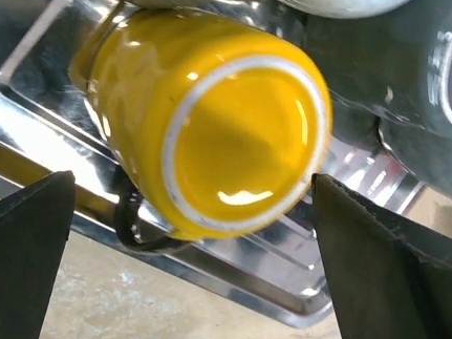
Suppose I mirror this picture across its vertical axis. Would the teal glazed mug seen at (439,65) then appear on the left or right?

left

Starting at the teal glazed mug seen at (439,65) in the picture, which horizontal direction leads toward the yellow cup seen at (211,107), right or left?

left

